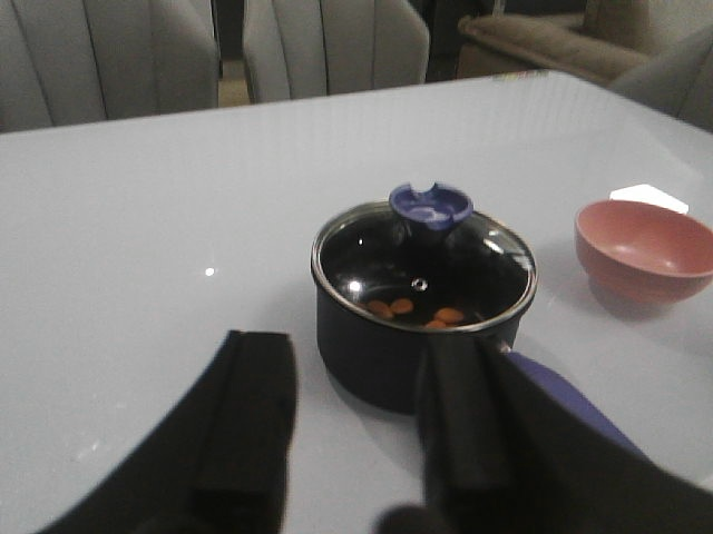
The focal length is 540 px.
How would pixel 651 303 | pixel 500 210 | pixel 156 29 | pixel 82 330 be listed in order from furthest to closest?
pixel 156 29 → pixel 500 210 → pixel 651 303 → pixel 82 330

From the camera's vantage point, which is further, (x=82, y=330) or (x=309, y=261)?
(x=309, y=261)

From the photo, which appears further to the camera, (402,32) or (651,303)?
(402,32)

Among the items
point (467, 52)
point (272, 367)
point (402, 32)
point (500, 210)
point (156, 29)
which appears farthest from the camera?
point (467, 52)

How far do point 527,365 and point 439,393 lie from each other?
0.847ft

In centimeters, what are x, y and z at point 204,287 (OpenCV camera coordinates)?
(-14.6, 4.3, 52.1)

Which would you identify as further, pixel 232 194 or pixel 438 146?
pixel 438 146

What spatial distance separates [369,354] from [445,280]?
0.14 m

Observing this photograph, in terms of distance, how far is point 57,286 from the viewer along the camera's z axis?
0.51 metres

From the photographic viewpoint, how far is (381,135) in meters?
0.85

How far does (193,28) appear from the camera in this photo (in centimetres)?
118.3

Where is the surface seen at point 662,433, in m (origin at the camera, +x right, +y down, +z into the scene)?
(0.223, 0.140, 0.403)

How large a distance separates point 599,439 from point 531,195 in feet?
2.16

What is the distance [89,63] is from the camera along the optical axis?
1.20 m

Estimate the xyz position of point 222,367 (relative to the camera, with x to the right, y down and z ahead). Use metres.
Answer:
(-0.023, 0.021, 0.094)

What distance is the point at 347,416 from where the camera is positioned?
0.40m

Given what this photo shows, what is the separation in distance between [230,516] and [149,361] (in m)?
0.41

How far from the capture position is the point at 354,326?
14.48 inches

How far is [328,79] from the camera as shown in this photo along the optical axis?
141.3 cm

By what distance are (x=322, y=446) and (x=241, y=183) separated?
1.332 ft

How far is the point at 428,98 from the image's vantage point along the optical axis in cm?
99.7

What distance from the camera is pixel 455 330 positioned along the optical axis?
356 mm

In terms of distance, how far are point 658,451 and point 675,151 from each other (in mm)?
601
